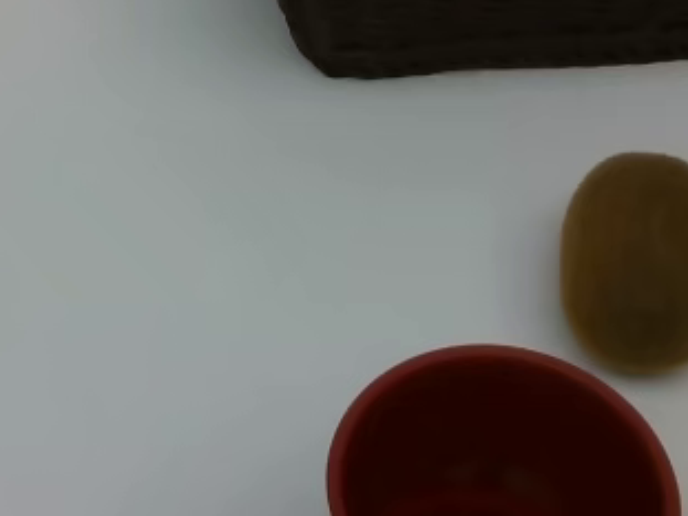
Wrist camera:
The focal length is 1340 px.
The image puts the kiwi at (x=649, y=260) at a depth of 450 mm.
Given the surface at (x=226, y=430) and the surface at (x=348, y=38), the farther one from the lens is the surface at (x=348, y=38).
For the surface at (x=450, y=357) versus the surface at (x=299, y=266), closer to the camera is the surface at (x=450, y=357).
The surface at (x=490, y=260) appears at a camera distance of 498 mm.
